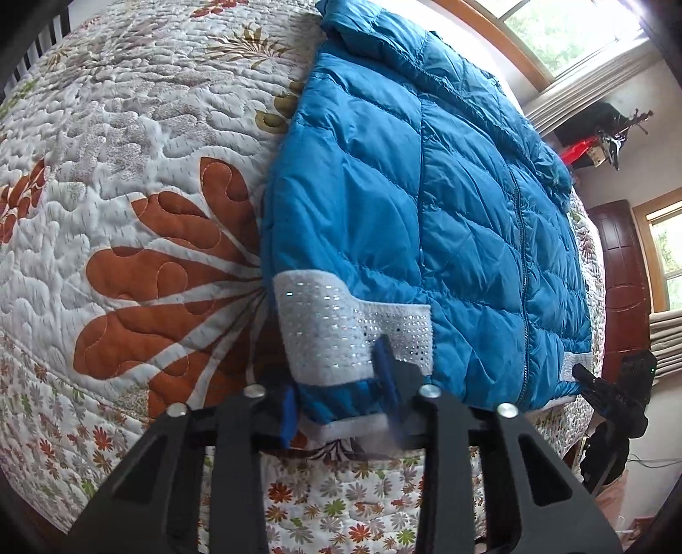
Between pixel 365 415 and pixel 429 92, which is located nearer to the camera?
pixel 365 415

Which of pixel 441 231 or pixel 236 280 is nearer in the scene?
pixel 236 280

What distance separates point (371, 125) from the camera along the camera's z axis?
0.14 m

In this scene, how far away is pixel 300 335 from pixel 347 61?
21.5 cm

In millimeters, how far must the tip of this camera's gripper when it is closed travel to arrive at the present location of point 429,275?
61

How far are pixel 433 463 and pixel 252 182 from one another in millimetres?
143

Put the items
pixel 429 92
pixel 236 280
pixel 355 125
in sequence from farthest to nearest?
pixel 429 92, pixel 355 125, pixel 236 280

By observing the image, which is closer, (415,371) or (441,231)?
(415,371)

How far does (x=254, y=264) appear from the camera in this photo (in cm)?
11.9

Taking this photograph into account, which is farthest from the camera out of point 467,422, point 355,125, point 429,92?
point 429,92

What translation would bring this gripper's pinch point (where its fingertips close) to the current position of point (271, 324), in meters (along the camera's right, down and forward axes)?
(-0.033, -0.014, -0.014)

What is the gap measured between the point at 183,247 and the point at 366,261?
0.09 m

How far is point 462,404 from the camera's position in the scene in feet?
0.22

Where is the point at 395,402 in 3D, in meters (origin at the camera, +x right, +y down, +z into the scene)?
(0.017, 0.039, 0.076)

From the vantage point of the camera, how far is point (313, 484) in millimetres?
105

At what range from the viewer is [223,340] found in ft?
0.35

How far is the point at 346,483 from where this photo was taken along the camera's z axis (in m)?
0.11

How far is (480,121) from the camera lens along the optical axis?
0.709 ft

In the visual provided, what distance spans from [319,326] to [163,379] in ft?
0.24

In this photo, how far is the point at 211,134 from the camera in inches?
4.95

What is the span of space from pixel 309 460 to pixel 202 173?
0.16 meters

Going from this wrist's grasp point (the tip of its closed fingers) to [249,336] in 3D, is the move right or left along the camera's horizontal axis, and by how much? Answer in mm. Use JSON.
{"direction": "left", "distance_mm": 41}

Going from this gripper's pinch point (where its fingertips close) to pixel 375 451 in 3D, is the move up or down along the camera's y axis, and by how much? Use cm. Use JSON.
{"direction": "down", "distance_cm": 6.0}

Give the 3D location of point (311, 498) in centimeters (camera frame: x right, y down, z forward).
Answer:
(-1.6, 11.5, 10.2)

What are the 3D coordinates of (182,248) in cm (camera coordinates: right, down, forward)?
(-7.4, -1.5, 10.5)

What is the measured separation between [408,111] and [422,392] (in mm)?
188

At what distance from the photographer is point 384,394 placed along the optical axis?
0.09 m
